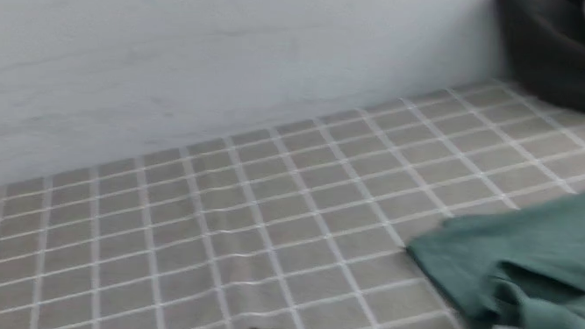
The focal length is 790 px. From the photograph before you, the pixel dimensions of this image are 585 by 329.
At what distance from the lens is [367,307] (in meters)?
0.544

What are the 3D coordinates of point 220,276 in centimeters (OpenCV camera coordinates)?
(-5.5, 8.6, 59.9)

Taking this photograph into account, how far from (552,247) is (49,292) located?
1.233ft

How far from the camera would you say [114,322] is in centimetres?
56.3

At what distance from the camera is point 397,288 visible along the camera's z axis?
21.97 inches

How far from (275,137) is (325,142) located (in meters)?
0.055

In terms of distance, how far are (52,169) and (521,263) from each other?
498 mm

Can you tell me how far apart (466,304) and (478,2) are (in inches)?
15.63

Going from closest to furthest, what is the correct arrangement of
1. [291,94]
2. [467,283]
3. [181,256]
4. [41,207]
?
1. [467,283]
2. [181,256]
3. [41,207]
4. [291,94]

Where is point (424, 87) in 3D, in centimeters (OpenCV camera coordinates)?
(13.8, -8.1, 85.0)

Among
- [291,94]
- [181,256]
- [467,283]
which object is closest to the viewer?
[467,283]

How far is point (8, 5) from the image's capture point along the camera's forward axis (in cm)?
72.6

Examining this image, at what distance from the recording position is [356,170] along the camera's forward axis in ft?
2.373

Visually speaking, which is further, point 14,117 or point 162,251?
point 14,117

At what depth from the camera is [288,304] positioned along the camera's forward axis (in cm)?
55.7

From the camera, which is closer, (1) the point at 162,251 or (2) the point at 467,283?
(2) the point at 467,283

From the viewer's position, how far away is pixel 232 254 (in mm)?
624

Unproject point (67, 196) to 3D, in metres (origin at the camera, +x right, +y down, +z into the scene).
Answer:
(-0.219, 0.031, 0.755)

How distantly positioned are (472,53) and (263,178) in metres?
0.270

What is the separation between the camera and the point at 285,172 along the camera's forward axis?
738 mm

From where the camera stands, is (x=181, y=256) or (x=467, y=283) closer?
(x=467, y=283)

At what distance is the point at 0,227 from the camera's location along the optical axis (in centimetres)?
71.5

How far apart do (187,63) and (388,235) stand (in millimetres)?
291
